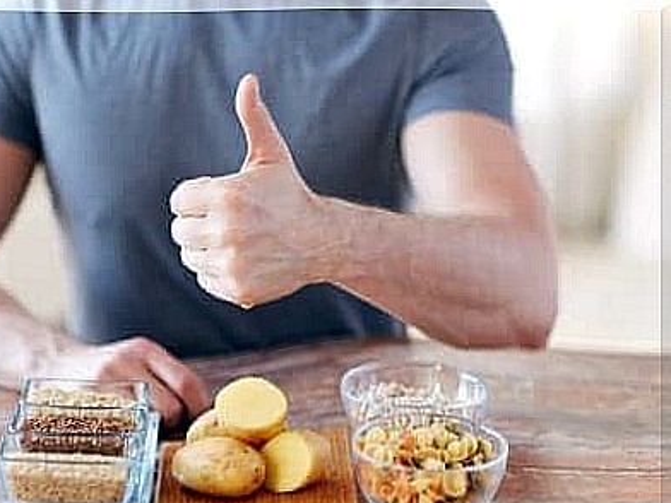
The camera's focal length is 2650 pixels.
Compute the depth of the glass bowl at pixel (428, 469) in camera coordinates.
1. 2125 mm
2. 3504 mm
1
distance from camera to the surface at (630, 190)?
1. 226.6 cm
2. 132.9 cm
1
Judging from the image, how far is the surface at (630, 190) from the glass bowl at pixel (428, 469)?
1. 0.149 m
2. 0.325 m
2
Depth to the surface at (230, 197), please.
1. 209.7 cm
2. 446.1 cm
1
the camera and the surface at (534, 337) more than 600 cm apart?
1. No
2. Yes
1
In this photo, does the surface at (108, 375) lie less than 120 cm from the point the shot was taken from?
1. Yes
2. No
2
